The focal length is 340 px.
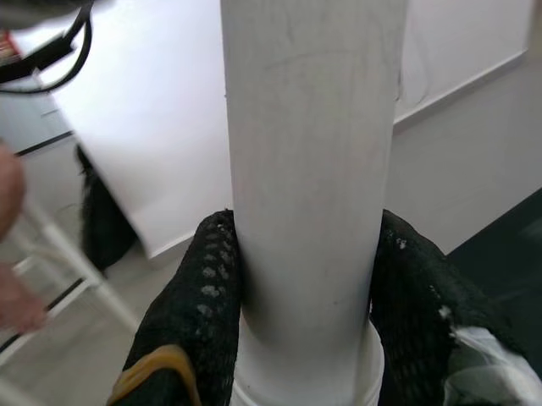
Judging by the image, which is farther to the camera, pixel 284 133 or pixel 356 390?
pixel 356 390

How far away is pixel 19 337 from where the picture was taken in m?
0.91

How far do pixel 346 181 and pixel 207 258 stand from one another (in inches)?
1.26

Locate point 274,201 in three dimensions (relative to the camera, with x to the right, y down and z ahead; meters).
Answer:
(0.000, 0.000, 0.066)

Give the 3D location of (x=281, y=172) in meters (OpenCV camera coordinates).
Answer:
(0.001, -0.005, 0.063)

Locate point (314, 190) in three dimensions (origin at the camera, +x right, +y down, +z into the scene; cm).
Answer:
(0.8, -0.2, 6.4)

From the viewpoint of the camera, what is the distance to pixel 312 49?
0.183ft

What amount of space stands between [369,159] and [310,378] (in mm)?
56

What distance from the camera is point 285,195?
6.5cm

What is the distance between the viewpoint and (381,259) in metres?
0.08

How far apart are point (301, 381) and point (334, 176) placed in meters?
0.05

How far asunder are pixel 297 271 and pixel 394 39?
4.8 centimetres

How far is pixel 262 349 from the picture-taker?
0.277 ft

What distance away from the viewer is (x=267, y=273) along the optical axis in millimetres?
75

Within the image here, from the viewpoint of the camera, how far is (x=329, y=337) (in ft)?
0.26

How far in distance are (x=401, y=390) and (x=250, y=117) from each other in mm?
60

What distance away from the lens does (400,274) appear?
69mm

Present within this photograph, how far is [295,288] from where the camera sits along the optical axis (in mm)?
74

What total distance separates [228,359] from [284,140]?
4.1cm
